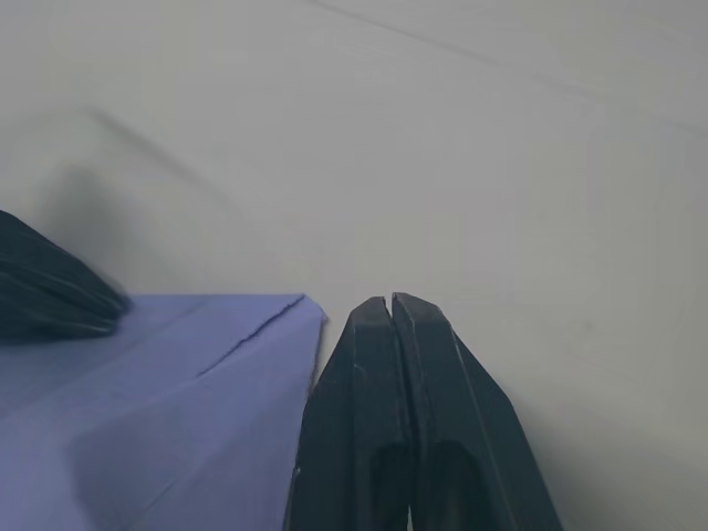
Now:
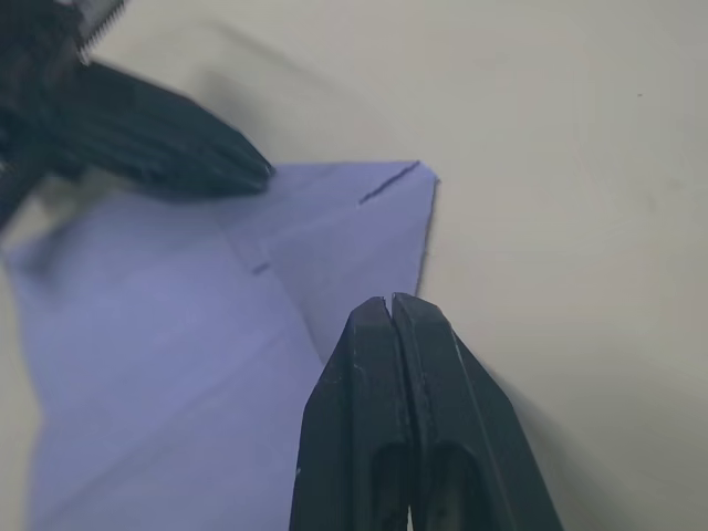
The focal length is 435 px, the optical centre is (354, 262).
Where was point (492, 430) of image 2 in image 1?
on the gripper
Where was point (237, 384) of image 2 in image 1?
out of view
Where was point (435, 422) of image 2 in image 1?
on the gripper
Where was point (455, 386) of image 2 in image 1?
on the gripper
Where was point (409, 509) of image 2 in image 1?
on the gripper
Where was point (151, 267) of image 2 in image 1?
out of view
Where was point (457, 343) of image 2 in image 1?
on the gripper
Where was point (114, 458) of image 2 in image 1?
out of view
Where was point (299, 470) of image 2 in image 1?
on the gripper
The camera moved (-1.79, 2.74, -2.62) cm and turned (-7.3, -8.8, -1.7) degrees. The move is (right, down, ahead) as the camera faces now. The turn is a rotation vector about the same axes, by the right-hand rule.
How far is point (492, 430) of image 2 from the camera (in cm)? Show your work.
Match in image 1: it moves with the camera, so can't triangulate
Depth ≈ 6.0 cm
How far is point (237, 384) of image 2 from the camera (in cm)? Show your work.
Match in image 1: out of view, so can't triangulate
Depth ≈ 11.4 cm
